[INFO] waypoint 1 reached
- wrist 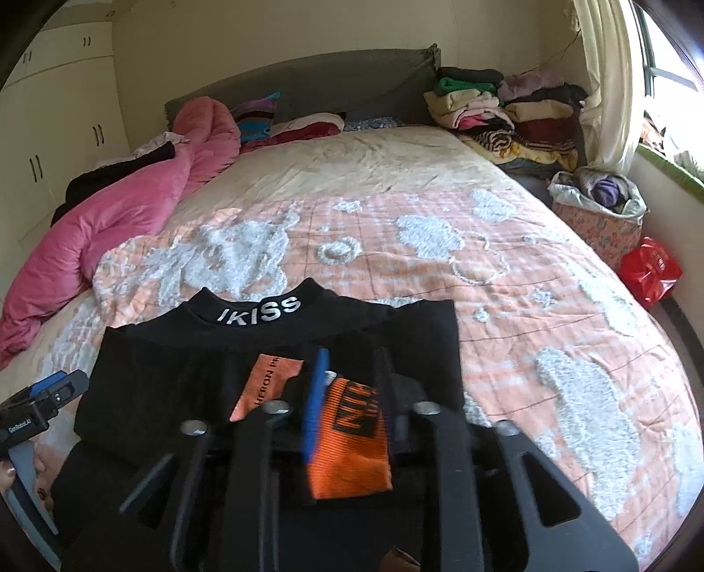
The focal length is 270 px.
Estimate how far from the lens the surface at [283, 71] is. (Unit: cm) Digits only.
137.9
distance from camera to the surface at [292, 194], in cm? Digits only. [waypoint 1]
60.2
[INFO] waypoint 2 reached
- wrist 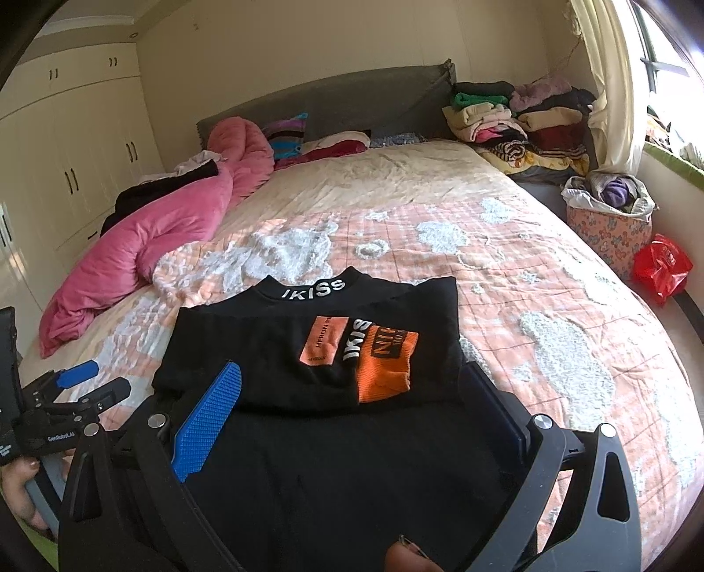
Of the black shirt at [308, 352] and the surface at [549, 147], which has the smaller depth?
black shirt at [308, 352]
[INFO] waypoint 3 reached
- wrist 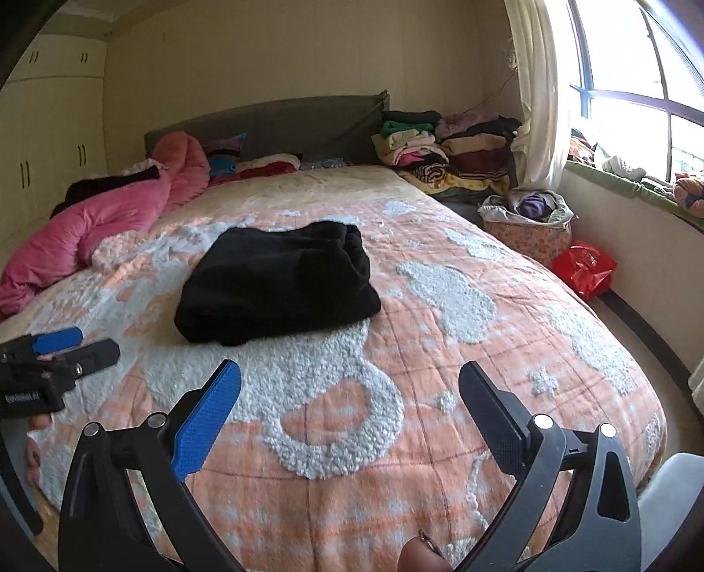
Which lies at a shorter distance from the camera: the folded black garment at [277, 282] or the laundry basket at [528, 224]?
folded black garment
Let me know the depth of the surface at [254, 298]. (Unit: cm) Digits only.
22.8
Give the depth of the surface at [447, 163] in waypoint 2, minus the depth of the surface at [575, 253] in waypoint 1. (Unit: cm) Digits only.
65.2
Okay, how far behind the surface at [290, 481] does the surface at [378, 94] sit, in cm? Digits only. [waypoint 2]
137.9
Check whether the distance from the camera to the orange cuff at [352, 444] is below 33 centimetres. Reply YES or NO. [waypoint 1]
YES
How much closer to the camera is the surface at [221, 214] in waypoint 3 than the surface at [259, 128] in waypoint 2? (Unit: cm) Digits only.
88.6
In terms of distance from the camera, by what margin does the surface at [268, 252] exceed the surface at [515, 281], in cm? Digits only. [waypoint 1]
10.5
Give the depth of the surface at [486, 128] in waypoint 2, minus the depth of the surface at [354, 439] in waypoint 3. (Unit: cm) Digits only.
100.7
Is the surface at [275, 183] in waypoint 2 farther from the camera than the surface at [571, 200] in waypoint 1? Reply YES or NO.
YES
